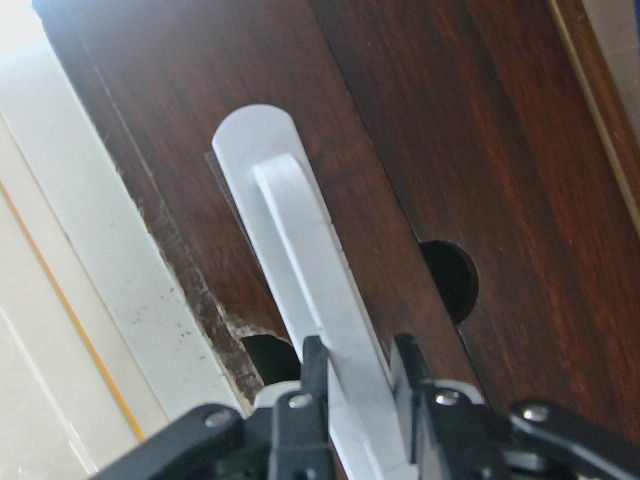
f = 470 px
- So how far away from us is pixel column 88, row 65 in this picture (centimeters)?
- about 17.0 centimetres
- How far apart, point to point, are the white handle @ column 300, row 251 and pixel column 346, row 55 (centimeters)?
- about 8.7 centimetres
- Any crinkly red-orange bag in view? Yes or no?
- no
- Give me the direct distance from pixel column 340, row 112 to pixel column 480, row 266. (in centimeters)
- about 8.8 centimetres
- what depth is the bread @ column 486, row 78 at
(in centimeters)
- not in view
